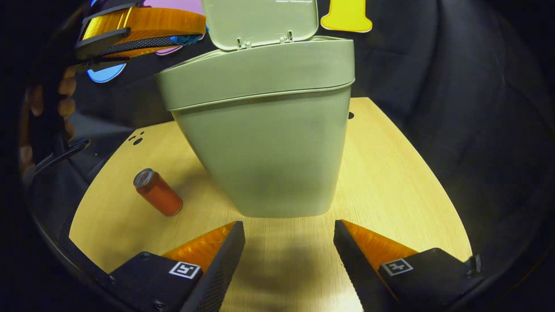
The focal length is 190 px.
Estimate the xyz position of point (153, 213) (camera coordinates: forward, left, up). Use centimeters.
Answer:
(33.8, 29.5, -15.7)

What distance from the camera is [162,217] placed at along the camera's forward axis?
12.96 inches

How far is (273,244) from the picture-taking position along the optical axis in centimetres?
26.8

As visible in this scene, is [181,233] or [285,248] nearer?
[285,248]

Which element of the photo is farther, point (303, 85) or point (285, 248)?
point (285, 248)

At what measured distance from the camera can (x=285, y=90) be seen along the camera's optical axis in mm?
137

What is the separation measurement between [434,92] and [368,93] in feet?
0.91

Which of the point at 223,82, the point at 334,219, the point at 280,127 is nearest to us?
the point at 223,82

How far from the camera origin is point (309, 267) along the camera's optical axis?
226 mm

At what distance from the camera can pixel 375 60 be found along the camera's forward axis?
1.449 ft

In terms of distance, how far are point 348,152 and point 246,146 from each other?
0.975 feet

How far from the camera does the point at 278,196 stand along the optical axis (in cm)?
25.1

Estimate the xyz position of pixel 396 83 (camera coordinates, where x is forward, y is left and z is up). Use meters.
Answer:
(0.500, -0.426, 0.292)

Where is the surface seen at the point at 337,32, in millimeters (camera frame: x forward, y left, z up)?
(380, -166, 395)

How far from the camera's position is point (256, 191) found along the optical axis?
247mm

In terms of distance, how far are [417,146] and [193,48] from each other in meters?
0.94

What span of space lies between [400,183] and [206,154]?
357 mm

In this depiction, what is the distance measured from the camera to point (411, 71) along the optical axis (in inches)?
17.61

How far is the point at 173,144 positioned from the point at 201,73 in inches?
20.57

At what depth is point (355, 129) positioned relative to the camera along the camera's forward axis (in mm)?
464

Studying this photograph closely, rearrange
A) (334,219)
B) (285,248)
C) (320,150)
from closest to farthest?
(320,150), (285,248), (334,219)

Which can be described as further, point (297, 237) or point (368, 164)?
point (368, 164)

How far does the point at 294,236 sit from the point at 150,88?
0.71 meters
